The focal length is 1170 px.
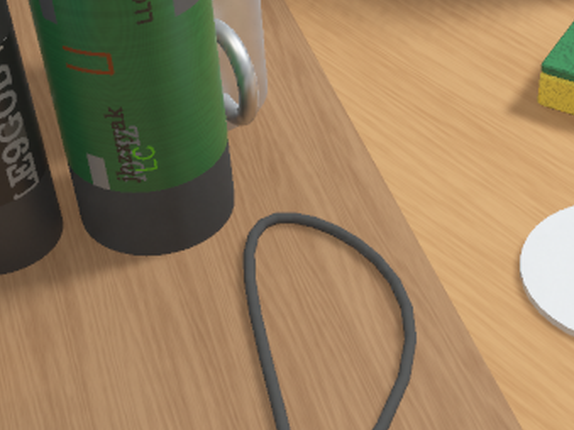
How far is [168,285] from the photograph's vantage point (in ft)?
1.825

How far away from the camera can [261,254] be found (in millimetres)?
568

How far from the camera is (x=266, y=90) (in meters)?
0.664

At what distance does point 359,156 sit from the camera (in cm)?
62.0

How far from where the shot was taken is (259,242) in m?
0.574

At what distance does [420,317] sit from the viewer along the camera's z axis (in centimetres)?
53.1

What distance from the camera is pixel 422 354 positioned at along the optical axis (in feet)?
1.686

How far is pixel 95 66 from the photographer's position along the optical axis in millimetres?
501
